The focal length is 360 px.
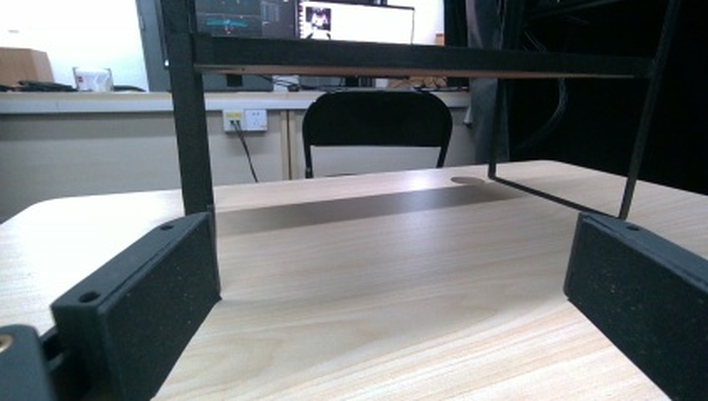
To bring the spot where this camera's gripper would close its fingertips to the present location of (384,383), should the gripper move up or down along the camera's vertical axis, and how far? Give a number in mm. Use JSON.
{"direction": "down", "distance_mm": 82}

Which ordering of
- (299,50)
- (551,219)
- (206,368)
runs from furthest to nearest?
(551,219) > (299,50) > (206,368)

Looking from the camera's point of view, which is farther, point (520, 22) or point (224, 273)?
point (520, 22)

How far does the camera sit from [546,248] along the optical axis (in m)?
0.335

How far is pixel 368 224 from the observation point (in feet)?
1.288

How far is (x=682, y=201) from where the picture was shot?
46.7cm

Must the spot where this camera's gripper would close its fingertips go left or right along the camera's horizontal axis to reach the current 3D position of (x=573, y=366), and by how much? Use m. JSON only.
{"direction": "right", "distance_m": 0.106}

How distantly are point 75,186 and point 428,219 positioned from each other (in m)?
1.448

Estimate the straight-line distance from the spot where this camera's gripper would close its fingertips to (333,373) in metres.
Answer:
0.108

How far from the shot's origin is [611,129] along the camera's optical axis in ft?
4.189

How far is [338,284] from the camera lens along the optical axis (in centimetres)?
27.0

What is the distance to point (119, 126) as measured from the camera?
1326 mm

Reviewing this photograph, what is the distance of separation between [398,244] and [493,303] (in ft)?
0.366

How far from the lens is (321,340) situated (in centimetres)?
20.9

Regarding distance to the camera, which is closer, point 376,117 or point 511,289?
point 511,289

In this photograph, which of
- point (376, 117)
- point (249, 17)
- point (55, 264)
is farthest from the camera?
point (249, 17)

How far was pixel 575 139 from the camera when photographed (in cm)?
141.6

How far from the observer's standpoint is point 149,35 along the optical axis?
1949mm

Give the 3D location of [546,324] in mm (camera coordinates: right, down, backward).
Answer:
(119, 77, -224)

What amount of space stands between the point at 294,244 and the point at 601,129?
139.7 cm

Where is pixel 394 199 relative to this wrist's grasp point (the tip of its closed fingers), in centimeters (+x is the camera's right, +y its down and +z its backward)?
(4.4, -0.9, -36.4)

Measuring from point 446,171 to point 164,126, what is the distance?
1.175 meters

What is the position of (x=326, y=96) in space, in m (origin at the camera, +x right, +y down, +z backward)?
(-0.079, -0.298, -1.033)

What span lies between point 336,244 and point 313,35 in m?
1.690

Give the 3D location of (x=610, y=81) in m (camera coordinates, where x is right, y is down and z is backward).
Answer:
(0.894, -0.419, -1.258)

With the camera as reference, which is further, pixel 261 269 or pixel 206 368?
pixel 261 269

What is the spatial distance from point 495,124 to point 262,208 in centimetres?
40.2
